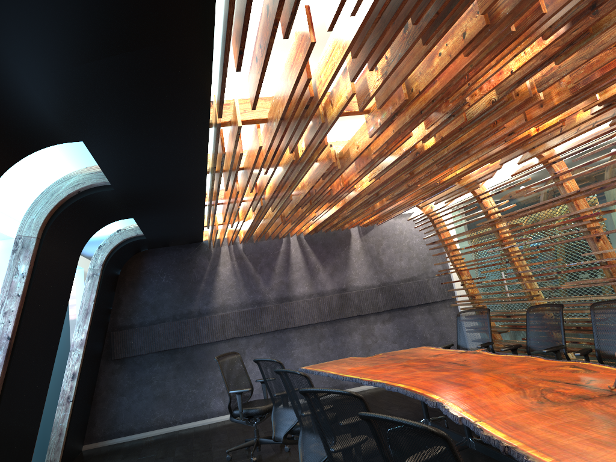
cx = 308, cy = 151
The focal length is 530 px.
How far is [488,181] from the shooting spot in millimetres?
9255

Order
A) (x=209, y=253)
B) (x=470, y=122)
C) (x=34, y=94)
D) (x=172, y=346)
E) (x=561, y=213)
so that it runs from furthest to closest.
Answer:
(x=209, y=253) → (x=172, y=346) → (x=561, y=213) → (x=470, y=122) → (x=34, y=94)

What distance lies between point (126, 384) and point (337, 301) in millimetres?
3927

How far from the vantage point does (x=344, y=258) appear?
10.3 meters

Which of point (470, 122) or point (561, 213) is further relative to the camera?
point (561, 213)

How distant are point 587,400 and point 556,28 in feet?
7.80

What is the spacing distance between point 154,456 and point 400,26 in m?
7.28

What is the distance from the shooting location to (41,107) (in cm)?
306

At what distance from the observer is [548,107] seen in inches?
174

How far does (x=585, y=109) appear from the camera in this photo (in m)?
4.65

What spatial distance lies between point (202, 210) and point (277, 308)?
3.74 meters

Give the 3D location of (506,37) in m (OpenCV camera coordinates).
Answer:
(1.08, -0.62, 2.88)

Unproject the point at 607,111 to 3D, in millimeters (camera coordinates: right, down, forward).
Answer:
(2640, -355, 4654)

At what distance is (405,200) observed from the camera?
8051 millimetres

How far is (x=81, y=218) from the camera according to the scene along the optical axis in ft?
18.1

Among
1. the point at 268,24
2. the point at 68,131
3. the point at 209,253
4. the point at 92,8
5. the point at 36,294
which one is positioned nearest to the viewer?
the point at 92,8

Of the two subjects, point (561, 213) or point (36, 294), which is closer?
point (36, 294)

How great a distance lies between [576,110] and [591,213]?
188 centimetres

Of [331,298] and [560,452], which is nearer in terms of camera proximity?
[560,452]

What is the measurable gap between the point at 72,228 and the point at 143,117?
2680 millimetres

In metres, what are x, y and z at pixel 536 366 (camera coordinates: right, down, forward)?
(2.09, 1.95, 4.81)

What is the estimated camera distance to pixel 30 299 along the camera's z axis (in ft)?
15.5

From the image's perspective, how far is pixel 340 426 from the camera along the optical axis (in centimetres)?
304
